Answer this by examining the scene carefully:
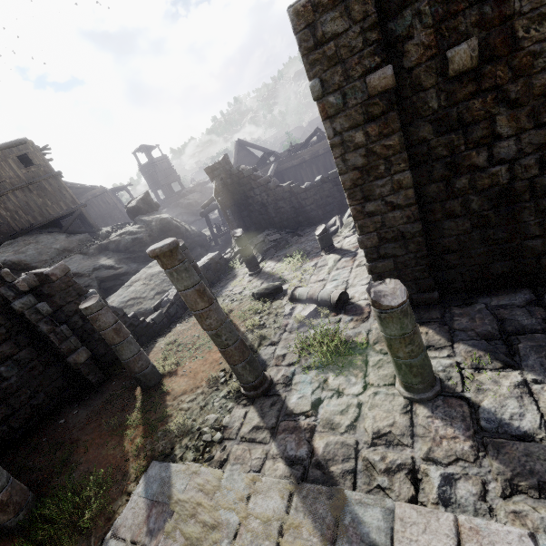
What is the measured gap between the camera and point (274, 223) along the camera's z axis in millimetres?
18410

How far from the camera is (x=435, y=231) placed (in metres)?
6.32

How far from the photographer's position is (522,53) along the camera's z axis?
4.53 meters

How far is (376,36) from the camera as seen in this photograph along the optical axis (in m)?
4.69

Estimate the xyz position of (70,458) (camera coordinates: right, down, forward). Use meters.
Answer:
(-4.59, 4.21, 6.56)

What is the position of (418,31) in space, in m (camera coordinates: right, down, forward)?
(2.39, -3.97, 4.78)

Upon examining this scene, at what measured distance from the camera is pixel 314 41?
4989 mm

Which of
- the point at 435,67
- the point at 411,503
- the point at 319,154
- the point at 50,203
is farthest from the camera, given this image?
the point at 50,203

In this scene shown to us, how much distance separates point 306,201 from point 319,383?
12711mm

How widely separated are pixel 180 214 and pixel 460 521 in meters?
40.3

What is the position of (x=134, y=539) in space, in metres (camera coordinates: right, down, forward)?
(-2.19, 4.21, 4.57)

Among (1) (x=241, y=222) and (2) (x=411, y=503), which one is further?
(1) (x=241, y=222)

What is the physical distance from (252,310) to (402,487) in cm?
719

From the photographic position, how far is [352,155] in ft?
18.9

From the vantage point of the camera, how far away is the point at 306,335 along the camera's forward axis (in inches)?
312

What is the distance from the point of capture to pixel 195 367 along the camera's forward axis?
27.7 ft

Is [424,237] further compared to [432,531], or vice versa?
[424,237]

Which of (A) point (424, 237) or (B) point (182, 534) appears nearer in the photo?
(B) point (182, 534)

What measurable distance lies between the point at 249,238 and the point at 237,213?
1.75 m

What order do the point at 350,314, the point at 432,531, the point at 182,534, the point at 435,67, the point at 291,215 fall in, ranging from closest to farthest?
the point at 432,531 → the point at 182,534 → the point at 435,67 → the point at 350,314 → the point at 291,215

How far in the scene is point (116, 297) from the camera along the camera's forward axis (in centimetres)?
1518

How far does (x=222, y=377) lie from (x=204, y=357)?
139 centimetres

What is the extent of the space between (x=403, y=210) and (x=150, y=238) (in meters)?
18.8
